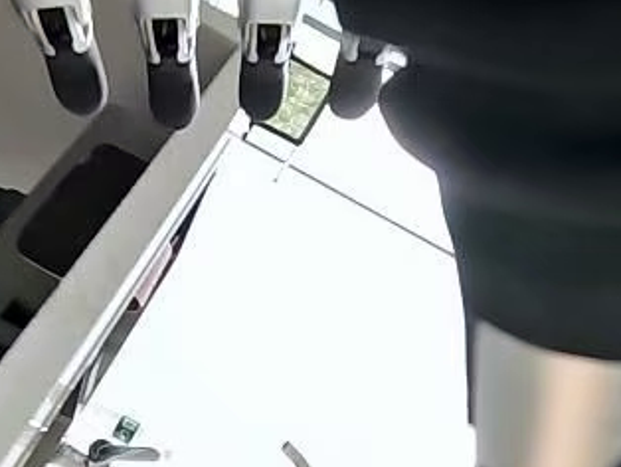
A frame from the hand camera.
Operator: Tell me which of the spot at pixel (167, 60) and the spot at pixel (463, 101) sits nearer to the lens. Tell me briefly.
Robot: Going with the spot at pixel (463, 101).
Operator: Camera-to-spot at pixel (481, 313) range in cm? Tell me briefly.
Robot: Depth: 6.8 cm.
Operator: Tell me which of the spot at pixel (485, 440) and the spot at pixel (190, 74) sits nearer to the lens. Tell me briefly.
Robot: The spot at pixel (485, 440) is in front.
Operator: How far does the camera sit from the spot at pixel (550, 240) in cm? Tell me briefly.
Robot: Roughly 5.7 cm.
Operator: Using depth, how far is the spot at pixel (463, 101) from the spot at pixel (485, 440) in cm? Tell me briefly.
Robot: Roughly 4.5 cm in a straight line.
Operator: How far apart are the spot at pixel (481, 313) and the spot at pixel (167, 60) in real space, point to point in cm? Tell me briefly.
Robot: 13.4 cm or so.
